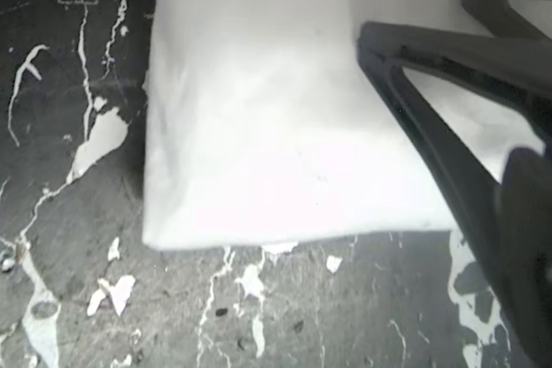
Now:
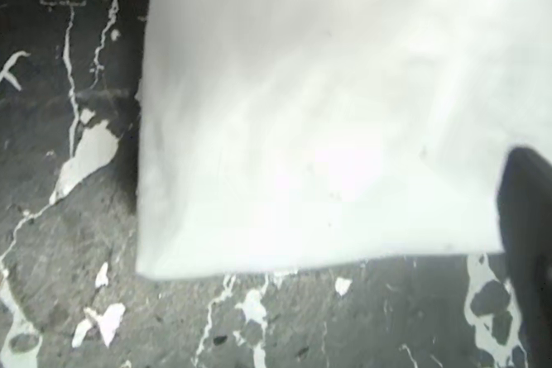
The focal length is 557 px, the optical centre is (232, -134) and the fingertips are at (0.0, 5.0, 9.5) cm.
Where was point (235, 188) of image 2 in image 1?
[233, 169]
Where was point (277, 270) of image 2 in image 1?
[273, 244]
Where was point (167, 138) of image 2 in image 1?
[171, 122]
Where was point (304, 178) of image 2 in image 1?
[294, 161]
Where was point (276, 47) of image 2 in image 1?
[269, 43]
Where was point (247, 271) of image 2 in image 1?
[246, 244]
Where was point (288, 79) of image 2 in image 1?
[281, 72]
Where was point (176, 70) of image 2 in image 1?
[179, 62]
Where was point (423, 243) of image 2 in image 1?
[405, 219]
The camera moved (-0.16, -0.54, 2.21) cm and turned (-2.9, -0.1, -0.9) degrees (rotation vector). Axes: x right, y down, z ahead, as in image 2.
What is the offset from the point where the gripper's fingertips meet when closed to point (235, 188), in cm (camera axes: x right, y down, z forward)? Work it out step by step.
In image 1: (233, 169)
Lens distortion: small
With the camera's turn undone = (233, 169) rotated by (2.9, 0.1, 0.9) degrees = (230, 133)
Disparity in y = 133 - 188 = -55 px
Pixels from centre = 133 - (-134) = 267 px
Depth = (focal length * move down - pixels from centre * move ahead) / disparity = (557 * (-0.54) - 267 * 2.21) / (-55) = (-300.78 - 590.07) / (-55) = -890.85 / (-55) = 16.2 cm
Right of the camera ≈ 0.1 cm
Down from the camera ≈ 8.8 cm
From the fingertips = (right, down, depth) - fingertips = (0.1, 8.8, 16.2) - (0.0, 5.0, 9.5) = (0.1, 3.8, 6.7) cm
Is that point where the fingertips would close? no
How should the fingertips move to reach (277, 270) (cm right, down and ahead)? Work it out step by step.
In image 1: (273, 244)
Lens distortion: small
With the camera's turn undone = (273, 244) rotated by (2.9, 0.1, 0.9) degrees = (267, 205)
Disparity in y = 205 - 270 = -65 px
Pixels from centre = 205 - (-134) = 339 px
Depth = (focal length * move down - pixels from centre * move ahead) / disparity = (557 * (-0.54) - 339 * 2.21) / (-65) = (-300.78 - 749.19) / (-65) = -1049.97 / (-65) = 16.2 cm
Right of the camera ≈ 1.3 cm
Down from the camera ≈ 11.0 cm
From the fingertips = (right, down, depth) - fingertips = (1.3, 11.0, 16.2) - (0.0, 5.0, 9.5) = (1.3, 6.0, 6.7) cm
Is that point where the fingertips would close? no
